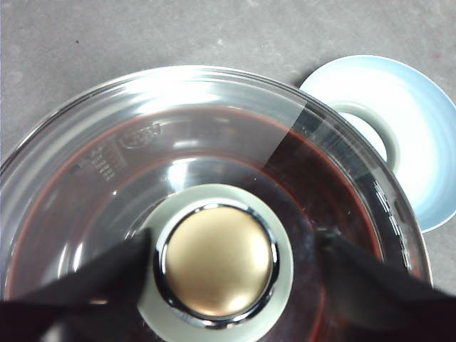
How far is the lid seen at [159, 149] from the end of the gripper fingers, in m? 0.099 m
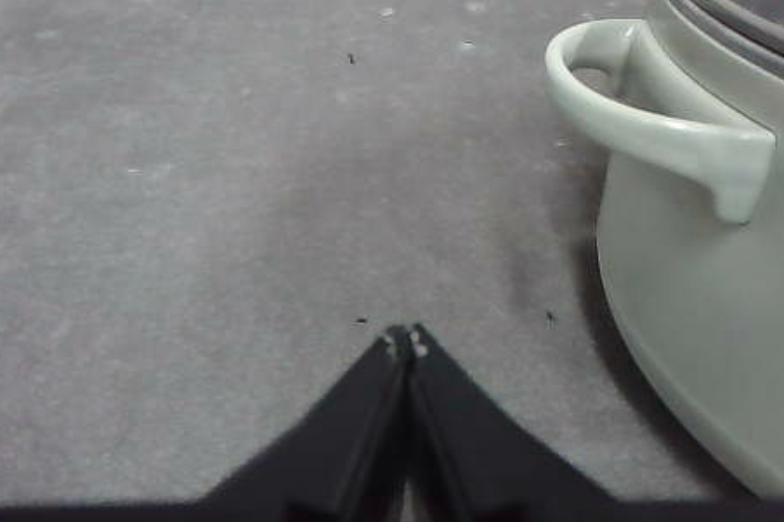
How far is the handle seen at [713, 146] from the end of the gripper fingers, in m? 0.091 m
